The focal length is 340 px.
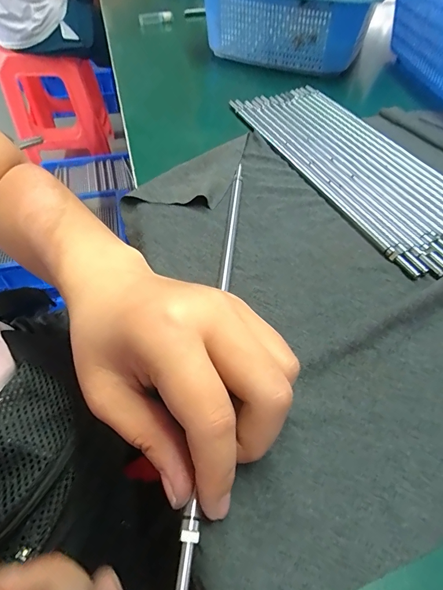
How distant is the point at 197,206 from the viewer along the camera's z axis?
26.3 cm

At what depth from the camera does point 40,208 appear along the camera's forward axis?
0.769ft

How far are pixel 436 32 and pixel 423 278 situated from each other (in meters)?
0.369

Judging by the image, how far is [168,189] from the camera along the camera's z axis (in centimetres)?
27.4

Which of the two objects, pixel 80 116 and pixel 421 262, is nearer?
pixel 421 262

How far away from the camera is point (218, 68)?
0.776 meters

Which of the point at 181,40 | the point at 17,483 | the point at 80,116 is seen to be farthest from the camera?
the point at 80,116

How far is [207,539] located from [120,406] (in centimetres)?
6.1

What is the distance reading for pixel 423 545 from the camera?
0.129 m

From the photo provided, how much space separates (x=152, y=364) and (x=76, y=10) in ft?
4.629

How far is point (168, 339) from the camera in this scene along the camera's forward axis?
0.122 metres

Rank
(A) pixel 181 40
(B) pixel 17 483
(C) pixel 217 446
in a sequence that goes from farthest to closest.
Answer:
1. (A) pixel 181 40
2. (B) pixel 17 483
3. (C) pixel 217 446

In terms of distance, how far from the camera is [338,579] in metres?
0.124

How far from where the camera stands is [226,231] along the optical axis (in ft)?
0.809

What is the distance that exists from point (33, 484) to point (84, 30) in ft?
4.399

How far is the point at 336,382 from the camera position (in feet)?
0.569

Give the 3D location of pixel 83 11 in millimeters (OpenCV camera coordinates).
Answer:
(-432, -895, 1112)

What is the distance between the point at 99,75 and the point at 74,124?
348 millimetres

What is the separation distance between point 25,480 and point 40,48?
1325 millimetres

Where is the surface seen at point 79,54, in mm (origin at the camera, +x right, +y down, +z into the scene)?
(-483, -823, 1207)

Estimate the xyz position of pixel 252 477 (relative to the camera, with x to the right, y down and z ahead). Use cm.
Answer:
(1.4, 7.7, 14.5)

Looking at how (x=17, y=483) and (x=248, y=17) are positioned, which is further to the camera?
(x=248, y=17)

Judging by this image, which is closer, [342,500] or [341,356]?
[342,500]
